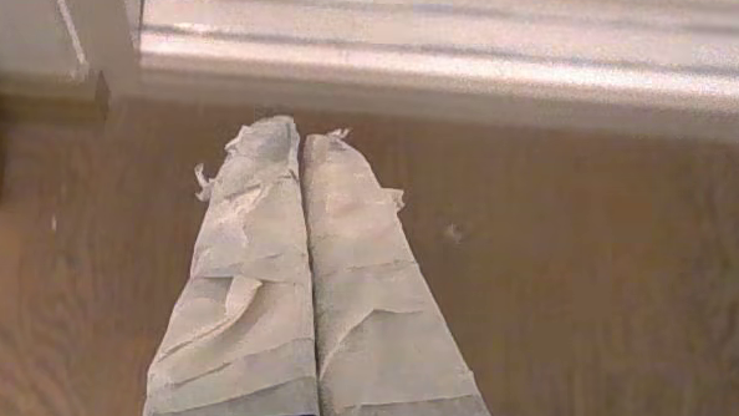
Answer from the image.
Need depth of pixel column 530, row 288 from the camera. No need to be exact.
It's 72 centimeters away.
Is the distance from the camera to pixel column 23, row 329 smaller than the distance from the camera to pixel column 421, row 127? (Y/N)
Y.
ok so pixel column 83, row 59 and pixel column 730, row 66, which one is further away from the camera in this shot
It's pixel column 730, row 66.
Where along the depth axis is pixel column 26, row 160, counting from the camera? No need to be exact.
The camera is 67 centimeters from pixel column 26, row 160.
Report the depth value at pixel column 594, row 394. No need to be exact.
The depth is 70 centimeters.
